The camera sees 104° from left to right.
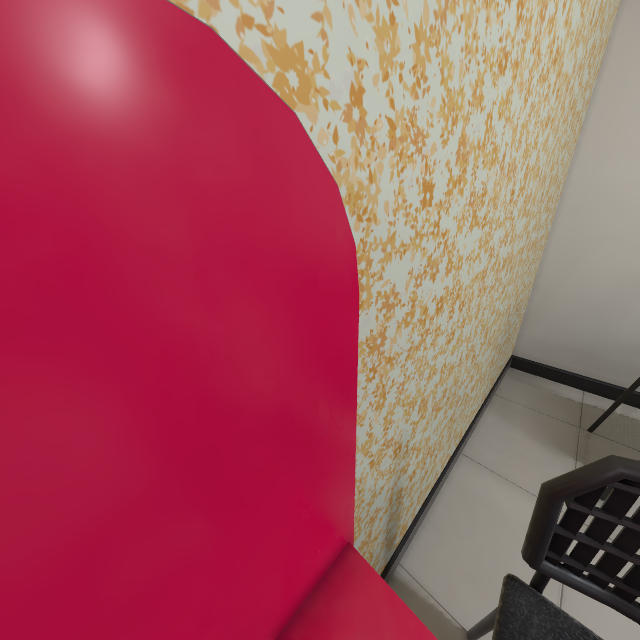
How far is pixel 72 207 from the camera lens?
0.257 feet

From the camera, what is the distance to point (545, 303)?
1.638 m

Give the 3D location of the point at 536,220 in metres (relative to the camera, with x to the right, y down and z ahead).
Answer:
(0.940, -0.432, 1.084)

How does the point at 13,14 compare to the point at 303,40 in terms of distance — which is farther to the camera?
the point at 303,40

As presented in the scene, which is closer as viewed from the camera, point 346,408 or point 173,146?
point 173,146

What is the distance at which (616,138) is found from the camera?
4.093 feet

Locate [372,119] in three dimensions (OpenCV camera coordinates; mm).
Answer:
(52, -200, 248)

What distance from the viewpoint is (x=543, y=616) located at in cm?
44.4

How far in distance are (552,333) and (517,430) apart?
0.755 meters

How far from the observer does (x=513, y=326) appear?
1.495 meters

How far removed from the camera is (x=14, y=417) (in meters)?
0.081

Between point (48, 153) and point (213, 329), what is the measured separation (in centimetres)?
7.7

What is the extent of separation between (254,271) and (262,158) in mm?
52

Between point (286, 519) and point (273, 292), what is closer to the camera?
point (273, 292)

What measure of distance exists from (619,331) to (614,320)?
0.069 meters

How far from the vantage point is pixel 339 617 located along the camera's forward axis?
26.2cm

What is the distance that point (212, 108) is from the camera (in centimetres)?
9.7

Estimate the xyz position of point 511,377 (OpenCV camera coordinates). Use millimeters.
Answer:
(1366, 410, 1781)

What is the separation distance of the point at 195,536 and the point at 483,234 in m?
0.734

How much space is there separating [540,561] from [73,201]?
0.732 metres

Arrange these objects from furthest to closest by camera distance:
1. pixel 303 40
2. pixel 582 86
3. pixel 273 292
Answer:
pixel 582 86 → pixel 303 40 → pixel 273 292

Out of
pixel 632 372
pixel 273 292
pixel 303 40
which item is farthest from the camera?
pixel 632 372

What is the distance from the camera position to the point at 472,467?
46.55 inches
